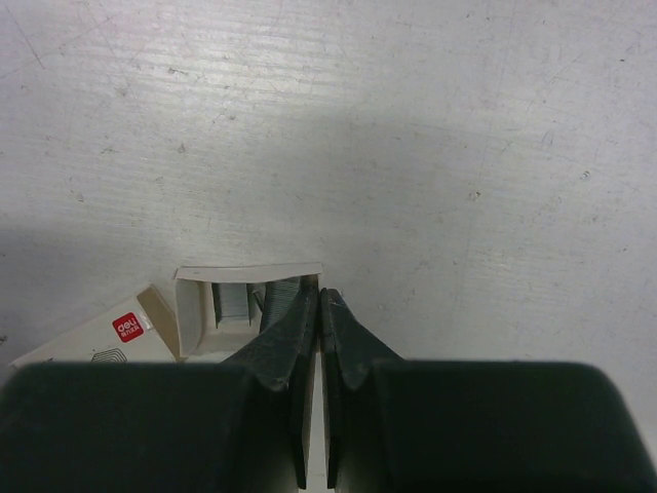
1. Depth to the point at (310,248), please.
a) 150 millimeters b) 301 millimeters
a)
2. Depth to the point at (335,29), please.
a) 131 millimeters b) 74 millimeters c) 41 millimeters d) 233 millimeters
a)
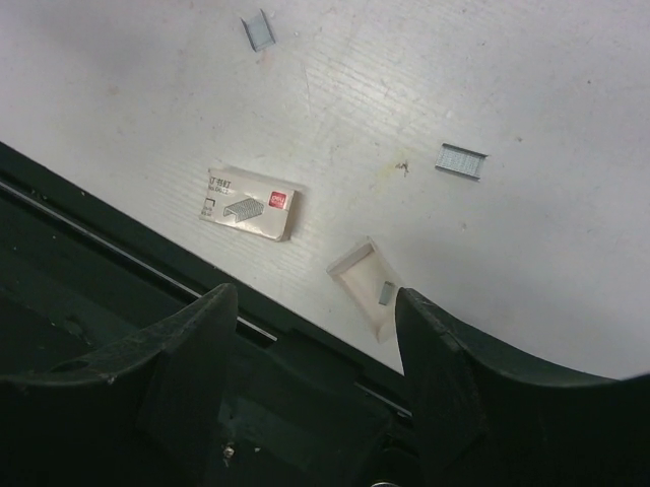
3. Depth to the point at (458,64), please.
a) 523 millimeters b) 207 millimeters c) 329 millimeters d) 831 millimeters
b)
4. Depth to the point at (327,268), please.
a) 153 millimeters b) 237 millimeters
b)
